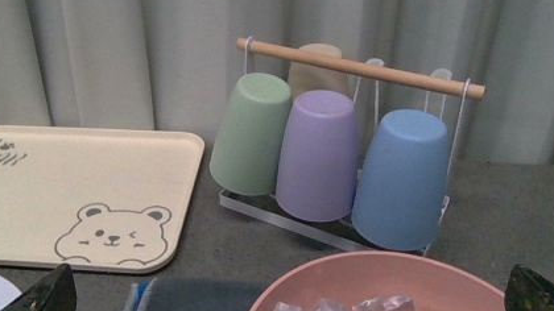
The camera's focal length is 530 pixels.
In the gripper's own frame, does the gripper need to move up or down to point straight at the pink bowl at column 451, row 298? down
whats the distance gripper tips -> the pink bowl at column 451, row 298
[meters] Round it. 0.32 m
